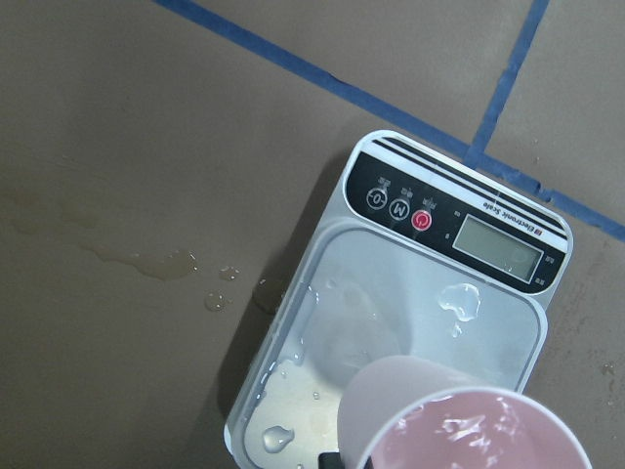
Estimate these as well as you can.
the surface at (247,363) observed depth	0.27 m
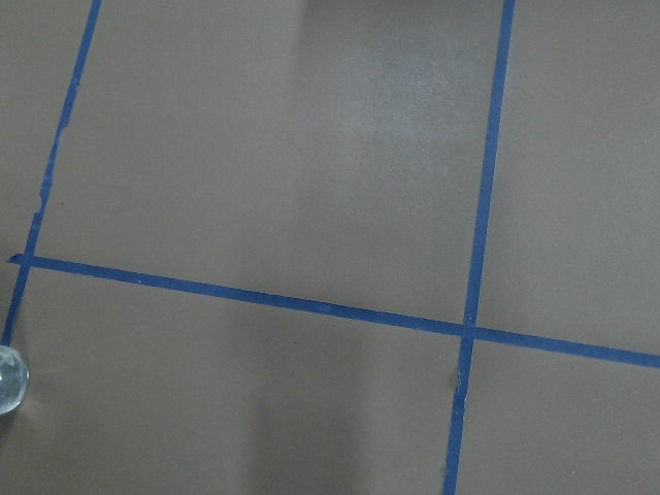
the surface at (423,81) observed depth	0.43 m
